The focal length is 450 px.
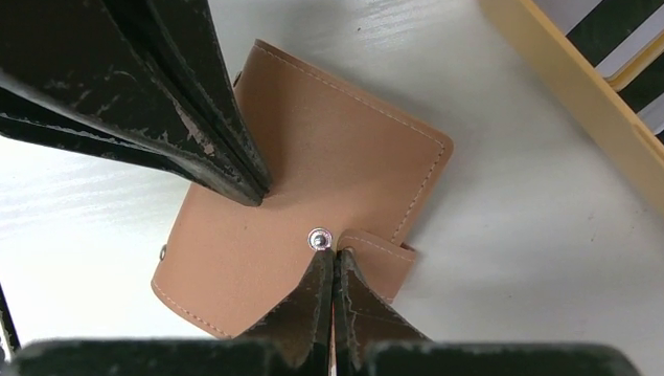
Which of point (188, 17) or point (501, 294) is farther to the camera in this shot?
point (501, 294)

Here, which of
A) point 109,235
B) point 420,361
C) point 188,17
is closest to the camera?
point 420,361

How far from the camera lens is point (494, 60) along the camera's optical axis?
0.158 metres

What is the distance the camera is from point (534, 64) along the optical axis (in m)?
0.143

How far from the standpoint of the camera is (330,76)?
0.508 ft

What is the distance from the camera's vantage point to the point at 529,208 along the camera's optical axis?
0.531 feet

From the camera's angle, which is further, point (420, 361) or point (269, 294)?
point (269, 294)

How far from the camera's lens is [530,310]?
6.52 inches

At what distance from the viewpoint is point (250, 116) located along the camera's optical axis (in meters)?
0.161

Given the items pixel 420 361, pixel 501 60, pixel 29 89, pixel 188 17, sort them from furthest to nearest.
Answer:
pixel 501 60 > pixel 188 17 > pixel 29 89 > pixel 420 361

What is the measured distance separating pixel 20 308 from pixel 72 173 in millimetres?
70

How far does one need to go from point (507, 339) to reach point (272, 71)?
13.2 centimetres

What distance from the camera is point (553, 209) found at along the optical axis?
0.527ft

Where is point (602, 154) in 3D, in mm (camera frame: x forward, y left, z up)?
(156, -94, 12)

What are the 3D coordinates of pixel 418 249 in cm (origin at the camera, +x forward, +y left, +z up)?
(17.0, -3.3, -2.3)

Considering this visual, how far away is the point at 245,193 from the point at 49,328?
0.441 ft

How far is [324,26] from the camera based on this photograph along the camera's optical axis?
6.58 inches

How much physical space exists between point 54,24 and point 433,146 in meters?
0.115

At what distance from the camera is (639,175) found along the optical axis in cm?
13.6

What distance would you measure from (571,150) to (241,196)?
0.376 feet

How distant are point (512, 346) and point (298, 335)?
0.052 m

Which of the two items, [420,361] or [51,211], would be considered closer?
[420,361]

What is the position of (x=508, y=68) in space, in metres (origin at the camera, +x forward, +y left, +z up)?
(0.158, -0.062, 0.041)
